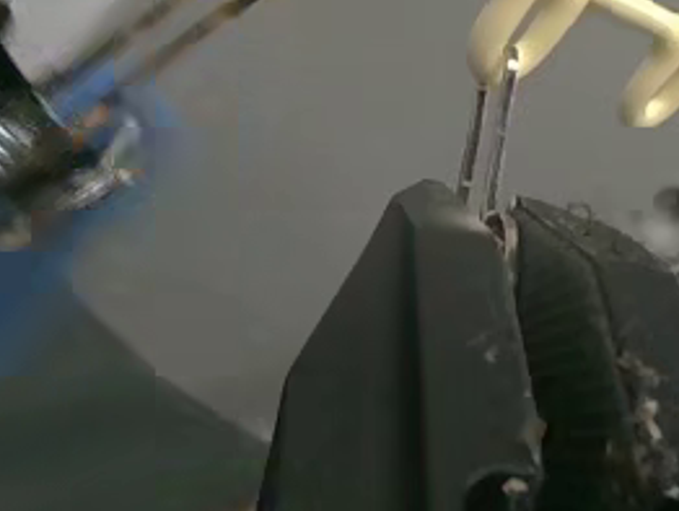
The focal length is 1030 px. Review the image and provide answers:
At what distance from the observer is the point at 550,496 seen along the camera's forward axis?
71mm

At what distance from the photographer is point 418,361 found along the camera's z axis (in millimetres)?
68

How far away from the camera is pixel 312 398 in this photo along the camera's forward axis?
0.072m

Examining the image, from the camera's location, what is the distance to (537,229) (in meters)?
0.089

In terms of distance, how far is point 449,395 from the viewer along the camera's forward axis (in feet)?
0.217

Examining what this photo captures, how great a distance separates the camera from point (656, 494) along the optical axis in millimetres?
64
